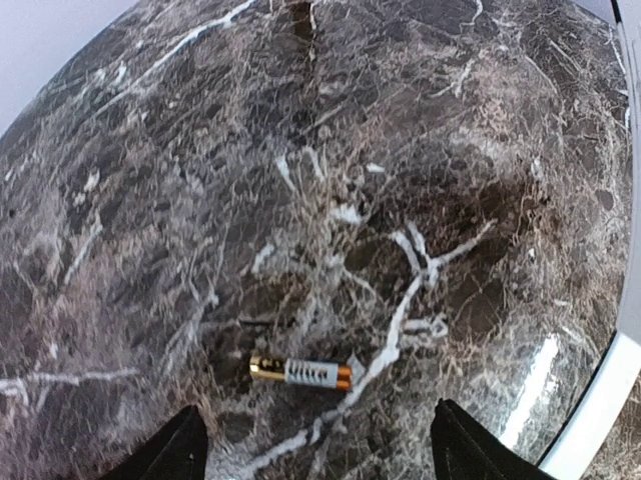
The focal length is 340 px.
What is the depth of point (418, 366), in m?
0.141
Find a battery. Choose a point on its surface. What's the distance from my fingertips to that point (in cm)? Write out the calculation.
Where the fingertips would meet: pixel (320, 423), depth ≈ 9.2 cm
Battery: pixel (301, 372), depth ≈ 13.9 cm
Forward = object depth - fingertip depth = 13.9 - 9.2 = 4.7 cm
Right of the fingertips ≈ -0.7 cm
Down from the fingertips ≈ 0.2 cm
Distance = sqrt(forward^2 + right^2 + down^2) = sqrt(4.7^2 + (-0.7)^2 + 0.2^2) = 4.8 cm
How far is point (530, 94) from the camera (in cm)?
19.4
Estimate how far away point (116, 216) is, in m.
0.180
